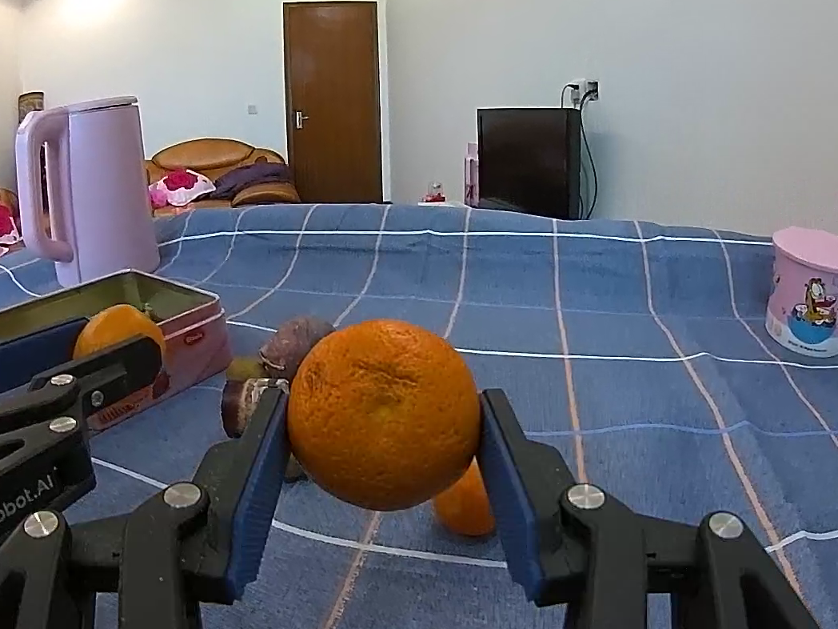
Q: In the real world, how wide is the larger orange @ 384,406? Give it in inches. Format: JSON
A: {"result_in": 1.7}
